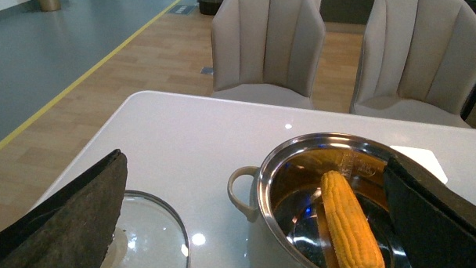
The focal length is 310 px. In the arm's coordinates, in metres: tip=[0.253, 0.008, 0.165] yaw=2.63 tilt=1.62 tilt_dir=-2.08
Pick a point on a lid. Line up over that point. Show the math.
Lid: pixel (152, 245)
Spot straight below the gripper: below the image
Error right in the image ≈ -0.109 m
Error up in the image ≈ 0.231 m
Image right, in the arm's axes = (cos(yaw), sin(yaw)) = (cos(2.63), sin(2.63)) = (-0.872, 0.490)
Image up, in the arm's axes = (-sin(yaw), cos(yaw)) = (-0.490, -0.872)
Move = error right × image right + error up × image up = -0.109 × (-0.872, 0.490) + 0.231 × (-0.490, -0.872) = (-0.018, -0.255) m
Goal = tip + move = (0.253, 0.008) + (-0.018, -0.255) = (0.235, -0.247) m
Distance to move = √((-0.018)² + (-0.255)²) = 0.256 m
Lined up to begin with (within 0.02 m)? 0.256 ≥ 0.02, so no
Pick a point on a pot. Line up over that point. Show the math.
Pot: pixel (261, 242)
Spot straight below the gripper: below the image
Error right in the image ≈ 0.037 m
Error up in the image ≈ 0.162 m
Image right, in the arm's axes = (cos(yaw), sin(yaw)) = (cos(2.63), sin(2.63)) = (-0.872, 0.490)
Image up, in the arm's axes = (-sin(yaw), cos(yaw)) = (-0.490, -0.872)
Move = error right × image right + error up × image up = 0.037 × (-0.872, 0.490) + 0.162 × (-0.490, -0.872) = (-0.112, -0.123) m
Goal = tip + move = (0.253, 0.008) + (-0.112, -0.123) = (0.141, -0.115) m
Distance to move = √((-0.112)² + (-0.123)²) = 0.166 m
Lined up to begin with (within 0.02 m)? 0.166 ≥ 0.02, so no
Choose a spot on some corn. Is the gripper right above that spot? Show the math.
Corn: pixel (351, 230)
Spot straight below the gripper: below the image
Error right in the image ≈ 0.149 m
Error up in the image ≈ 0.181 m
Image right, in the arm's axes = (cos(yaw), sin(yaw)) = (cos(2.63), sin(2.63)) = (-0.872, 0.490)
Image up, in the arm's axes = (-sin(yaw), cos(yaw)) = (-0.490, -0.872)
Move = error right × image right + error up × image up = 0.149 × (-0.872, 0.490) + 0.181 × (-0.490, -0.872) = (-0.219, -0.085) m
Goal = tip + move = (0.253, 0.008) + (-0.219, -0.085) = (0.034, -0.077) m
Distance to move = √((-0.219)² + (-0.085)²) = 0.235 m
Lined up (within 0.02 m)? 0.235 ≥ 0.02, so no
